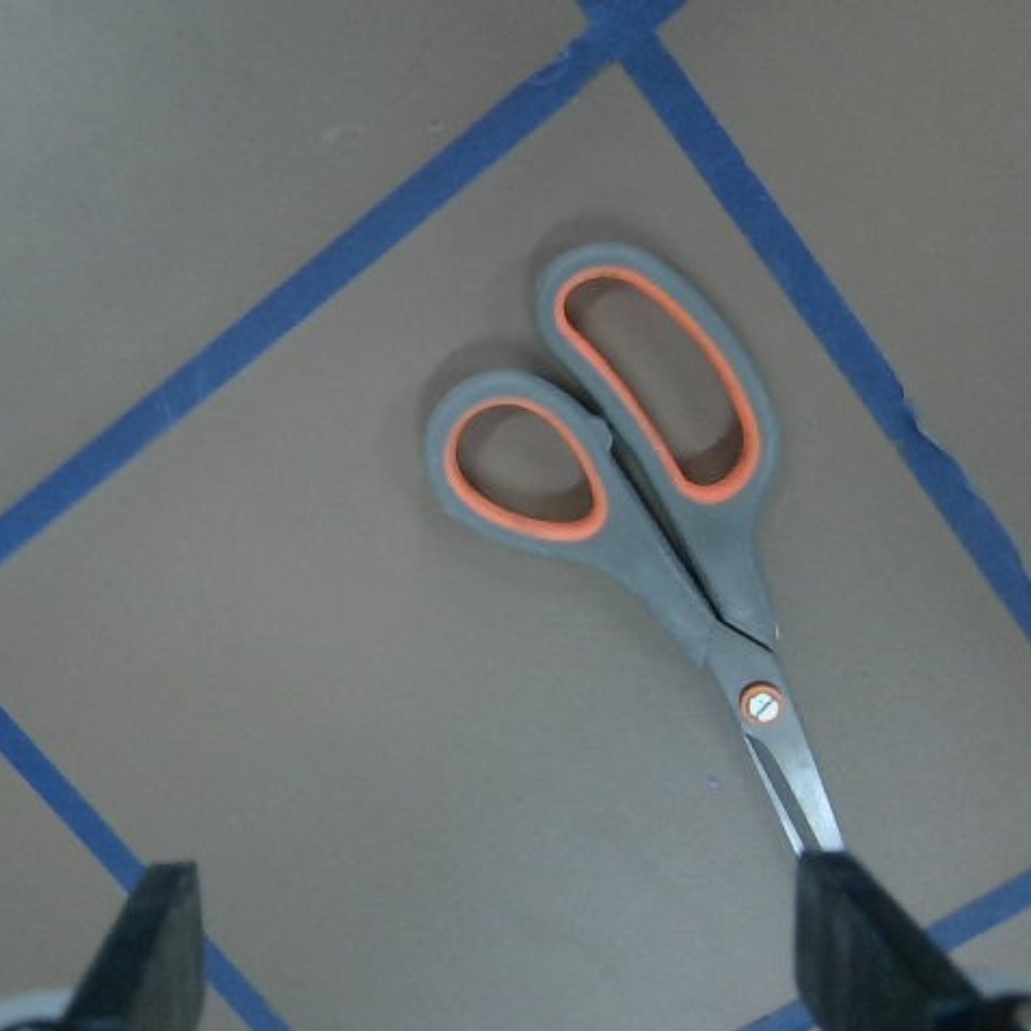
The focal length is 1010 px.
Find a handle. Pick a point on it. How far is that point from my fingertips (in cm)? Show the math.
Where the fingertips would meet: at (492, 883), depth ≈ 16.0 cm
Handle: at (712, 517), depth ≈ 23.8 cm
Ahead = object depth − fingertip depth = 23.8 − 16.0 = 7.8 cm
Right of the fingertips ≈ 5.8 cm
Down from the fingertips ≈ -5.9 cm
Straight-line distance = √(ahead² + right² + down²) = √(7.8² + 5.8² + (-5.9)²) = 11.4 cm
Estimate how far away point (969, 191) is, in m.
0.225
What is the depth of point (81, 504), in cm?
26.2
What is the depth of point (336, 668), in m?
0.267
